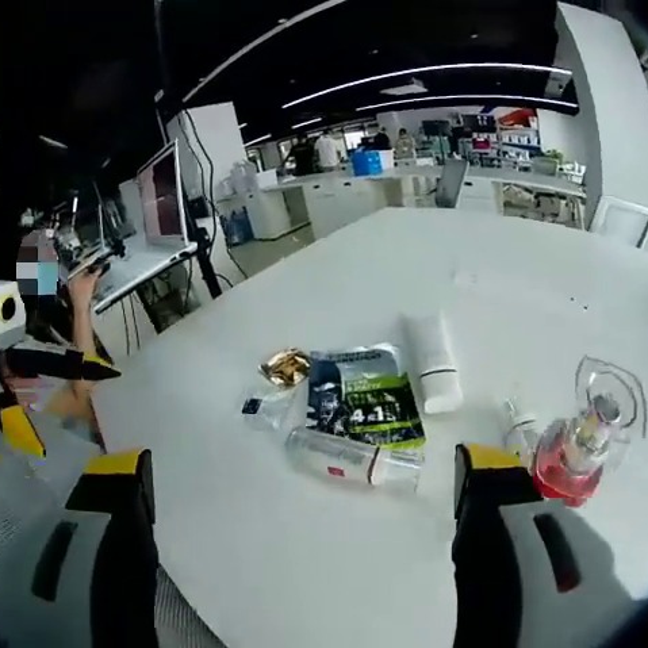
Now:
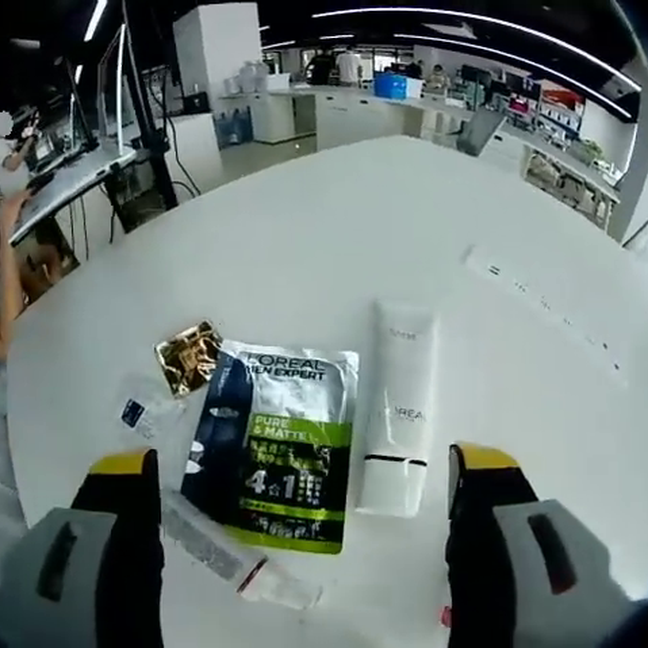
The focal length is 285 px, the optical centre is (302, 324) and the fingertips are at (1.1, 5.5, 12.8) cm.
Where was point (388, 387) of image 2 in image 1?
[421, 347]
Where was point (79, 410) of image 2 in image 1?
[198, 419]
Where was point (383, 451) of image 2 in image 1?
[428, 370]
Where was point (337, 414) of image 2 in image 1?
[396, 372]
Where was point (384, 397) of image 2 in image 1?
[420, 352]
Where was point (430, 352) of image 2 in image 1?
[441, 328]
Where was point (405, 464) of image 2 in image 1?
[444, 372]
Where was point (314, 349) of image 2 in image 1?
[370, 345]
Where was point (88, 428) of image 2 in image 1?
[211, 426]
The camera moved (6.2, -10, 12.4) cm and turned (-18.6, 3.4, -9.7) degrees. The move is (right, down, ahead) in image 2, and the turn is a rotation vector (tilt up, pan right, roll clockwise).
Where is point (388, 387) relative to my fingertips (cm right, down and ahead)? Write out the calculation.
In image 1: (421, 347)
Lens distortion: small
With the camera's turn undone = (421, 347) rotated by (18.6, -3.4, 9.7) degrees = (406, 273)
Shift in y = 273 - 387 = -114 px
Pixels from centre = 273 - 324 = -51 px
Depth = (focal length * move down - pixels from centre * move ahead) / shift = (285 * (-10) - (-51) * 12.4) / (-114) = (-2850 - (-632.4)) / (-114) = -2217.6 / (-114) = 19.5 cm
Right of the camera: about 6.2 cm
Down from the camera: about 4.6 cm
From the fingertips = (right, down, depth) - fingertips = (6.2, 4.6, 19.5) - (1.1, 5.5, 12.8) = (5.1, -0.9, 6.7) cm
Between the fingers? no
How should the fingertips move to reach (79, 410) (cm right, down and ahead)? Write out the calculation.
In image 1: (198, 419)
Lens distortion: too large to triangulate
Depth: about 20.9 cm
Right of the camera: about -22.2 cm
Down from the camera: about 8.6 cm
From the fingertips = (right, down, depth) - fingertips = (-22.2, 8.6, 20.9) - (1.1, 5.5, 12.8) = (-23.3, 3.1, 8.1) cm
Between the fingers? no
